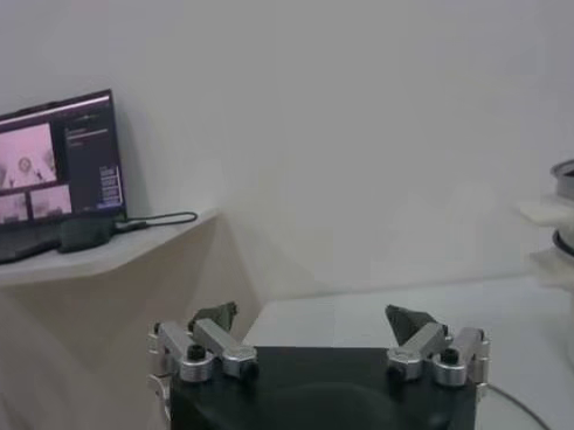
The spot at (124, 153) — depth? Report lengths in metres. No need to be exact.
0.80 m
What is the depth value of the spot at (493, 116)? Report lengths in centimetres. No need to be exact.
63 cm
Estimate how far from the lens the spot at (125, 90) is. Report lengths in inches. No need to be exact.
30 in
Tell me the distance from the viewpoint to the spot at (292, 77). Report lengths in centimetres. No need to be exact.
69 cm
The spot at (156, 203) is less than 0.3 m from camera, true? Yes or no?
no
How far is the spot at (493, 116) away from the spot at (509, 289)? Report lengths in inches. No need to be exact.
11 in
